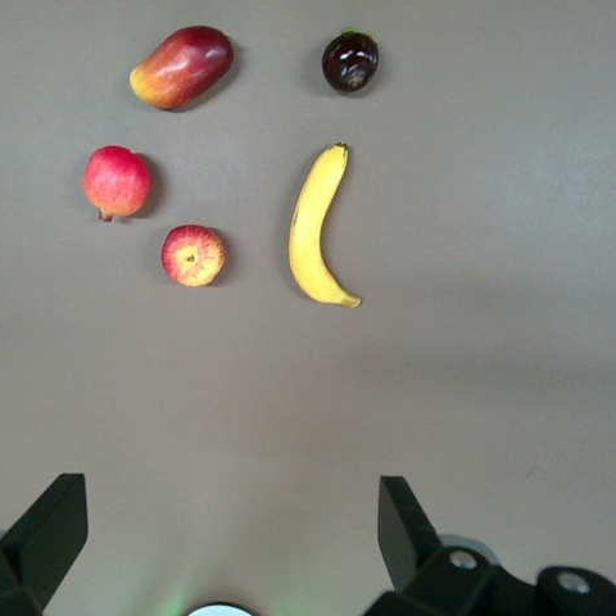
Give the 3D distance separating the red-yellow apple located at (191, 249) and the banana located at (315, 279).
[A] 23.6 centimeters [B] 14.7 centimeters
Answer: B
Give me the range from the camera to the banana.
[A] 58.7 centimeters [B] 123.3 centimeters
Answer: A
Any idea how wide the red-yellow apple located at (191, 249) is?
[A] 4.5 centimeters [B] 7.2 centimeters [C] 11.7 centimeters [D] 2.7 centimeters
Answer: B
